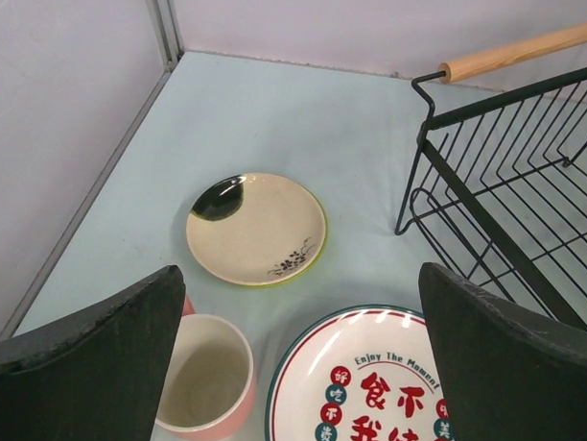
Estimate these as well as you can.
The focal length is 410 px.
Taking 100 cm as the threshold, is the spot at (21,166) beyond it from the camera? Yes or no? no
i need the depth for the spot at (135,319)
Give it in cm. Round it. It's about 11 cm away.
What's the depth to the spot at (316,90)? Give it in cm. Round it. Close to 63 cm.
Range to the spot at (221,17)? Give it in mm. Estimated at 651 mm.
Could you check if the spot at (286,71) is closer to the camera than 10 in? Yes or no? no
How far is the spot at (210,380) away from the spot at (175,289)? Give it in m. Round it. Roughly 0.25 m.
